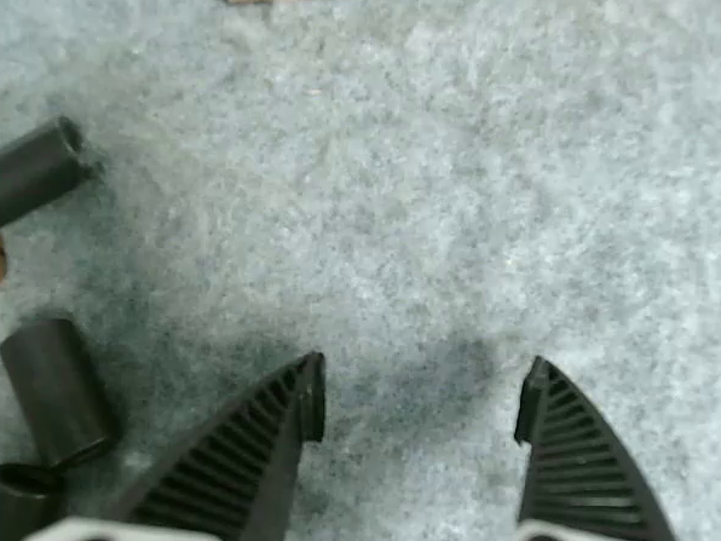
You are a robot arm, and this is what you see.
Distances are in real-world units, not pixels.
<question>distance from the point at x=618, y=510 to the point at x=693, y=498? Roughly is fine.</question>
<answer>0.06 m</answer>
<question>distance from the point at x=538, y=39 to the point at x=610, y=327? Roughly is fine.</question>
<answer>0.08 m</answer>
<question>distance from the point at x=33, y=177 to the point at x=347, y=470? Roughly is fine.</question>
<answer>0.11 m</answer>
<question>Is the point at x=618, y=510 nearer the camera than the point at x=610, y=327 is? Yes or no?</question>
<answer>yes</answer>
